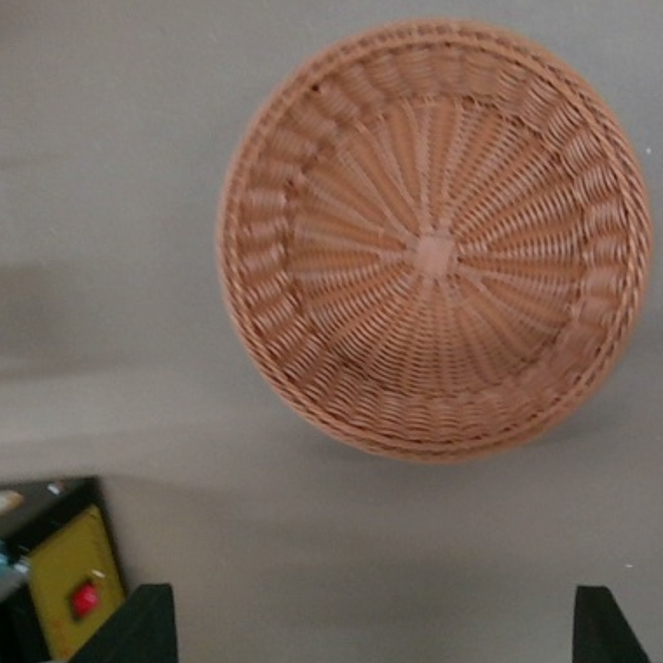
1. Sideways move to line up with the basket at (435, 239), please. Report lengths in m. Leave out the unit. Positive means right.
0.018
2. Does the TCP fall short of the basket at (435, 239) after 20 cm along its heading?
yes
